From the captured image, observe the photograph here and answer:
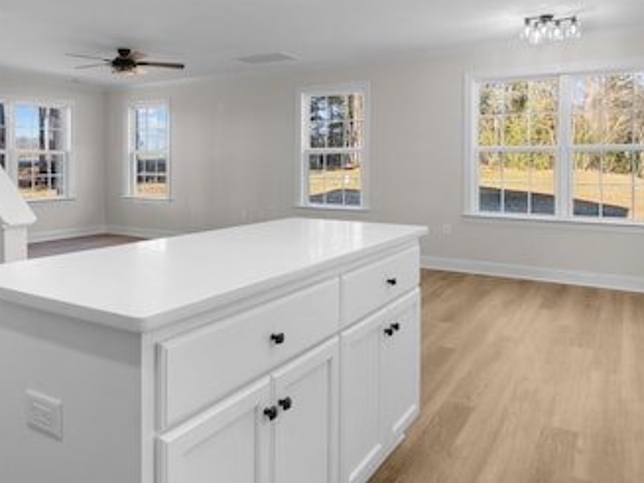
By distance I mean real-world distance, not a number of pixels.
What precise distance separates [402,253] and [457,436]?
3.03ft

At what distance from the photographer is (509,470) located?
7.72 feet

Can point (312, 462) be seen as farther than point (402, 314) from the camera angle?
No

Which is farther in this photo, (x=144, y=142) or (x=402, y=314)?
(x=144, y=142)

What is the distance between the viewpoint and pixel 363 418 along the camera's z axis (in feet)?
6.58

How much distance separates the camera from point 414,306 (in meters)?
2.40

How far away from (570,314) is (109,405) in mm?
4217

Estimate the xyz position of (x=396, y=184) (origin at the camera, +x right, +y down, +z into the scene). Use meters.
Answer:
(0.88, -0.71, 6.49)

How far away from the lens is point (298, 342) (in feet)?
5.14

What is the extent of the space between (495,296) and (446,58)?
8.78 ft

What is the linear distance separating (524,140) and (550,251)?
116 centimetres

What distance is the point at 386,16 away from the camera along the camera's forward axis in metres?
4.57

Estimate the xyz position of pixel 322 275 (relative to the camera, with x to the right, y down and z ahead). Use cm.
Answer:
(0, 9, 168)

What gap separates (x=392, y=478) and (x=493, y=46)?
4.73 m

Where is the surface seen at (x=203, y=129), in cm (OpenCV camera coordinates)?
(-176, -169, 788)

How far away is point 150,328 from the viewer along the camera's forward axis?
104cm

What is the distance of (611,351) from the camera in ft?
12.2

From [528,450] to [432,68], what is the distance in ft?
15.0

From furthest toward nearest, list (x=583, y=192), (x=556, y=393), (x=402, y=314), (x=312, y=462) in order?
(x=583, y=192)
(x=556, y=393)
(x=402, y=314)
(x=312, y=462)

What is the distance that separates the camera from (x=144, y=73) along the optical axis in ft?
24.4

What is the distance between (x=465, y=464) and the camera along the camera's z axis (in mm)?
2383

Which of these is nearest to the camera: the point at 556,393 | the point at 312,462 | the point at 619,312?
the point at 312,462

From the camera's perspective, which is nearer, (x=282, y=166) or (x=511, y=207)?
(x=511, y=207)
